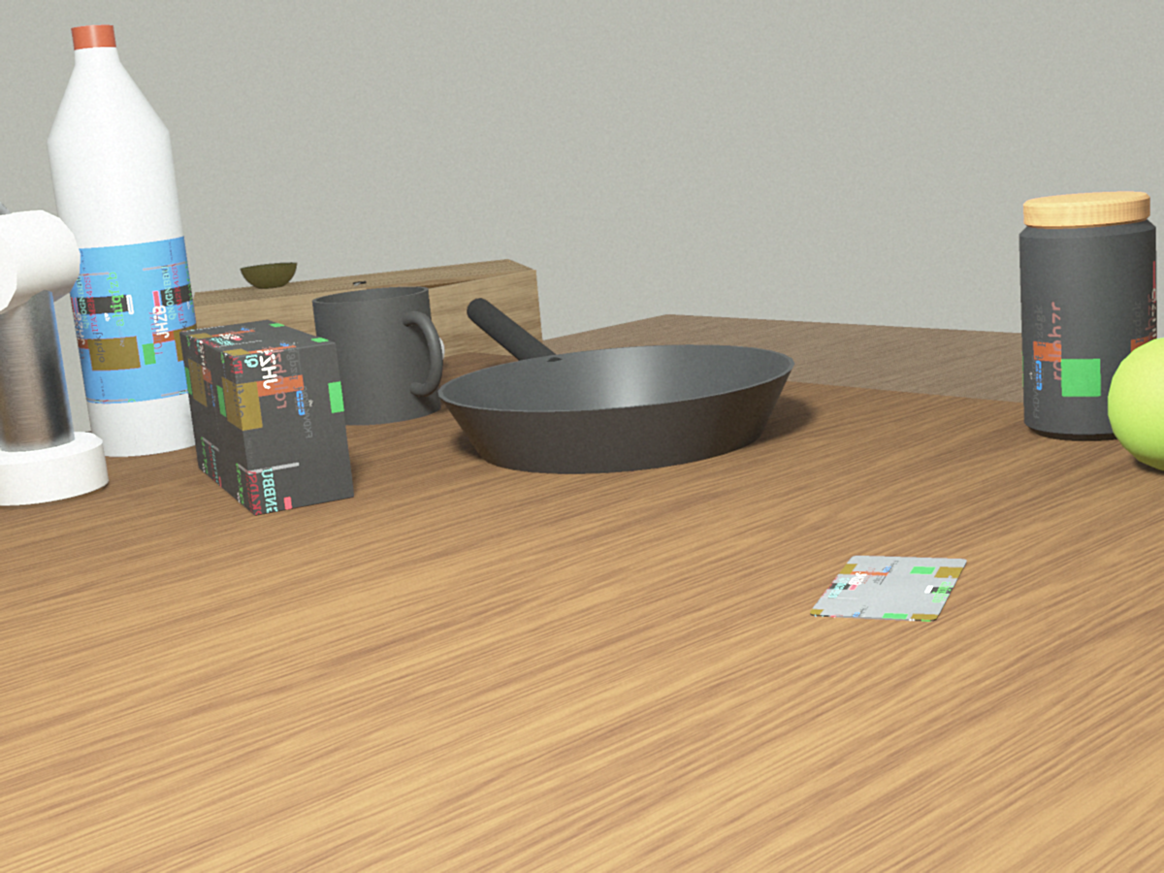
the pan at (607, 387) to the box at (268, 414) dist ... 12.0in
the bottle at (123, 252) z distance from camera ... 43.5in
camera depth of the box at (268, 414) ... 35.9in
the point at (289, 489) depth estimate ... 36.4in
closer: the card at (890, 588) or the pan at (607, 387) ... the card
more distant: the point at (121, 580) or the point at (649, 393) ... the point at (649, 393)
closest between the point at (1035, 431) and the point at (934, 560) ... the point at (934, 560)
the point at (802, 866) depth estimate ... 17.4in
